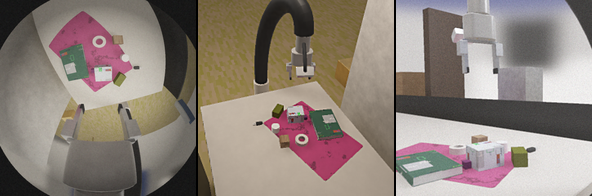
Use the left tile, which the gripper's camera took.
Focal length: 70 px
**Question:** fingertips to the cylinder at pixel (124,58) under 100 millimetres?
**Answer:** No.

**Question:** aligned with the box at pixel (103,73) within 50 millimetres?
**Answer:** Yes.

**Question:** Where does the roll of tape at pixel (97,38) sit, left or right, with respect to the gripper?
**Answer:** Left.

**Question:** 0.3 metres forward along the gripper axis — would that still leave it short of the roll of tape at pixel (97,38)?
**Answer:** No.

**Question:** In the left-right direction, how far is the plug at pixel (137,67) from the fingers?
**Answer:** Right by 188 millimetres.

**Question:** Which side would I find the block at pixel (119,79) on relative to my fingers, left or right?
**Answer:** Right.

